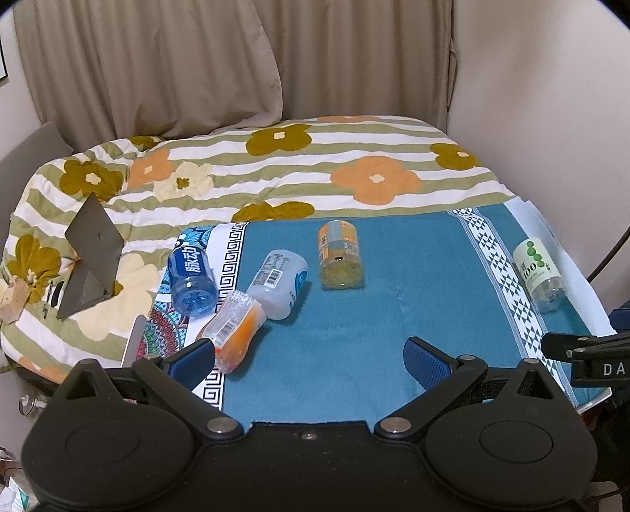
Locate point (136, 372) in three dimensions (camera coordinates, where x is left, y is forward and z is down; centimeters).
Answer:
(5.7, 8.1, 3.3)

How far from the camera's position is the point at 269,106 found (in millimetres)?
1198

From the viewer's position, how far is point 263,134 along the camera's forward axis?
1.135 m

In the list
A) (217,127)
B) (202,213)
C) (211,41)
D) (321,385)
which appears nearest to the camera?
(321,385)

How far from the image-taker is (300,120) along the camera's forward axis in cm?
123.6

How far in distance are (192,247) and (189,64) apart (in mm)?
1182

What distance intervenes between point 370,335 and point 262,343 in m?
0.136

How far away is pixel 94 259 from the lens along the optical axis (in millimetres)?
606

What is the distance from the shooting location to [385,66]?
117.2cm

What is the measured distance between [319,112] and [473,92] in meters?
0.786

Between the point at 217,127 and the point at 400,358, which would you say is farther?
the point at 217,127

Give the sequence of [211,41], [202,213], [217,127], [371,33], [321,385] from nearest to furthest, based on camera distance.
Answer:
1. [321,385]
2. [202,213]
3. [211,41]
4. [371,33]
5. [217,127]

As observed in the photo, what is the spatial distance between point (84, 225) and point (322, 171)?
754mm

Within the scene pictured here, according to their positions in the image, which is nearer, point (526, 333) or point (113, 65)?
point (526, 333)

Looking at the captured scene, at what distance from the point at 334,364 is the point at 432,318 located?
0.147 m

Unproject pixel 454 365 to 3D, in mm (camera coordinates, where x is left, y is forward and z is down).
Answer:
(-55, 97, 34)

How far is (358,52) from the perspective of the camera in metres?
1.117

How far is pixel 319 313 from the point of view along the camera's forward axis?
0.387 metres

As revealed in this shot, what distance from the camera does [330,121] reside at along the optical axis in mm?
1211

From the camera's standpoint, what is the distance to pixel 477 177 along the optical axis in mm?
847

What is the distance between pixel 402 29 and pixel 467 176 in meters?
0.866

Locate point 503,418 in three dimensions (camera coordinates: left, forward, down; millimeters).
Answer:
(-48, 54, 36)

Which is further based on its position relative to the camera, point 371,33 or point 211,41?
point 371,33
